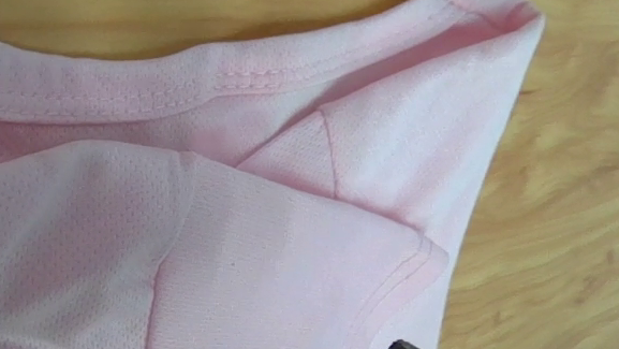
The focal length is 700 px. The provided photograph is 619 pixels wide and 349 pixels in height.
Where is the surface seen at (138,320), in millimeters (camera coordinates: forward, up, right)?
(156, -34, -40)

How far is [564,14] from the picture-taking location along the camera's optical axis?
32.5 cm

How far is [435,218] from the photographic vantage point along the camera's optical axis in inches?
9.84

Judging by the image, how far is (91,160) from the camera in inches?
5.39

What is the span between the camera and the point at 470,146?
256 millimetres

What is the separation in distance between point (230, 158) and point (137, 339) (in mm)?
51

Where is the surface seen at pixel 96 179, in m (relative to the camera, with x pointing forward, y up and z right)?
(0.139, -0.001, -0.044)

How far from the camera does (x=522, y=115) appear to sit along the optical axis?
32.2cm

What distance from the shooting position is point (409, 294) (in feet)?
0.809

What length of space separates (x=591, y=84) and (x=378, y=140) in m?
0.200

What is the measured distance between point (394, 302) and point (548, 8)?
147mm

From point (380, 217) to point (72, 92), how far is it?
0.371 ft

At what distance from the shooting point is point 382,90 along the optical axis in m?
0.212

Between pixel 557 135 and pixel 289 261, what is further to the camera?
pixel 557 135

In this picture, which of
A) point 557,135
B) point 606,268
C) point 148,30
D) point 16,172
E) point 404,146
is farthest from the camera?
point 606,268

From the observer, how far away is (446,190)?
0.252 m

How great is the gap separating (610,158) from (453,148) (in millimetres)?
220

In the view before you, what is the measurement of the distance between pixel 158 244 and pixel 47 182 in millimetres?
34

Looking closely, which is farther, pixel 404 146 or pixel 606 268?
pixel 606 268

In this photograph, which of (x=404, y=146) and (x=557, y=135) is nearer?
(x=404, y=146)

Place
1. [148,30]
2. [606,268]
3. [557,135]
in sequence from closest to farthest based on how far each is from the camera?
[148,30], [557,135], [606,268]

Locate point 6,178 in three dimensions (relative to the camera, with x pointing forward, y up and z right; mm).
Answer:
(122, 0, -56)

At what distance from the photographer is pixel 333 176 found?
0.666 feet
